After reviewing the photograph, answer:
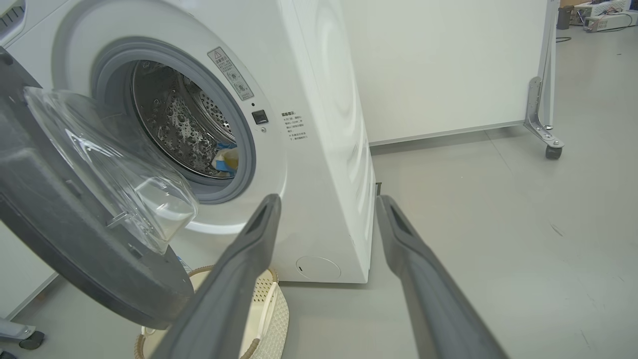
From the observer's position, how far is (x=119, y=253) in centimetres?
21.4

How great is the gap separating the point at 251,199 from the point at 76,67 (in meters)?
0.351

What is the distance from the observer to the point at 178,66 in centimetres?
34.1

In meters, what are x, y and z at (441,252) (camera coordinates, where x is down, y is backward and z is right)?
(0.182, -0.585, 0.305)

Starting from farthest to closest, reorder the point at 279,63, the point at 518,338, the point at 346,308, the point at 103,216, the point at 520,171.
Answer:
the point at 520,171 → the point at 346,308 → the point at 518,338 → the point at 279,63 → the point at 103,216

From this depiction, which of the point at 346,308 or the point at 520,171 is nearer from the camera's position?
the point at 346,308

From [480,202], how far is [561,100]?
29.74 inches

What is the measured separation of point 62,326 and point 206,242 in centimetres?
65.0

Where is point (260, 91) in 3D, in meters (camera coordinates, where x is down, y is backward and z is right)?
(-0.119, -0.344, -0.077)

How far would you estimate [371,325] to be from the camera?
0.493 meters

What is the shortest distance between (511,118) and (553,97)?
0.139 meters

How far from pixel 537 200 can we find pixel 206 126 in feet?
3.148

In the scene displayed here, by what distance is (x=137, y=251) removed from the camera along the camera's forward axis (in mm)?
244

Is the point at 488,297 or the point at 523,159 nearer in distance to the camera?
the point at 488,297

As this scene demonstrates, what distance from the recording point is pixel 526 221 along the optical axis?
59.1cm

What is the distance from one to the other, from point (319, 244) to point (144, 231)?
0.989 feet

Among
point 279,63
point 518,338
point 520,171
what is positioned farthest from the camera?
point 520,171

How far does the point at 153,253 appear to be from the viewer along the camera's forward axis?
0.277 m

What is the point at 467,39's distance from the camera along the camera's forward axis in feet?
2.353

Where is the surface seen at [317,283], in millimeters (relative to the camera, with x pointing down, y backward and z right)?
(265, -608, 6)

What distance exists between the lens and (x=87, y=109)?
31.6cm

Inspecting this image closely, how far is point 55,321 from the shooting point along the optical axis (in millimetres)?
755

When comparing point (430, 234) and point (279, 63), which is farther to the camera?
point (430, 234)
